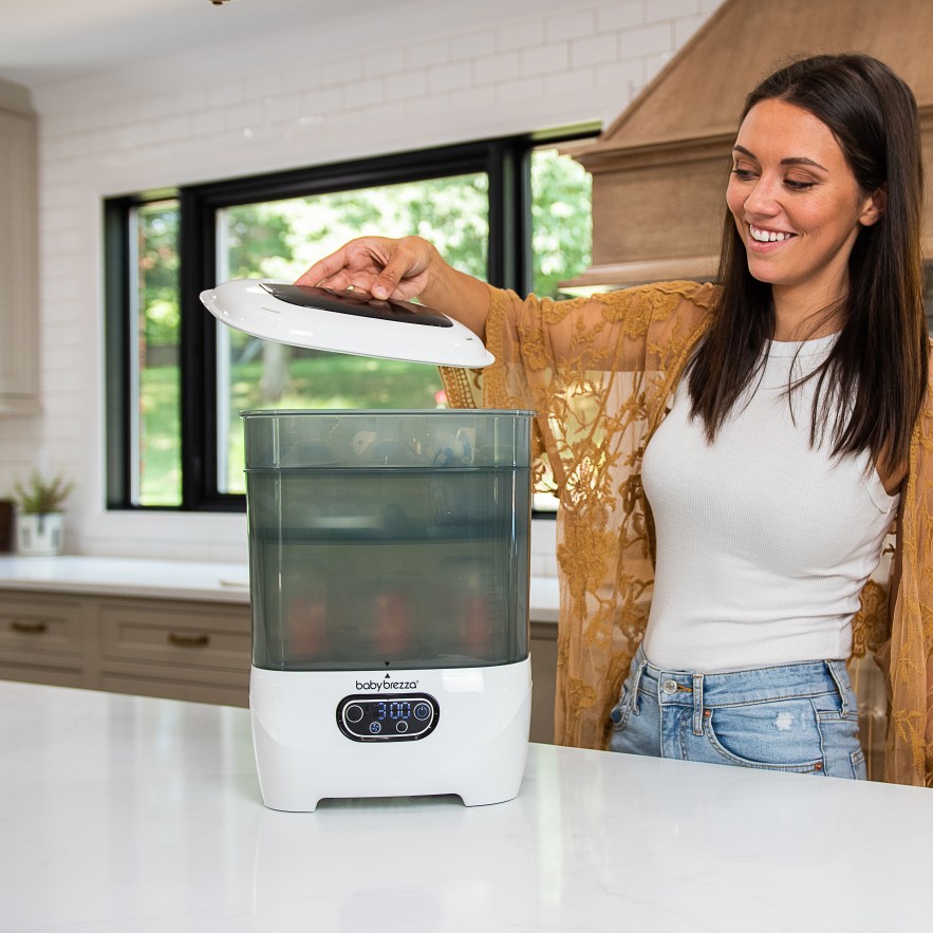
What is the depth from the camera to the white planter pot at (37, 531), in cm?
381.8
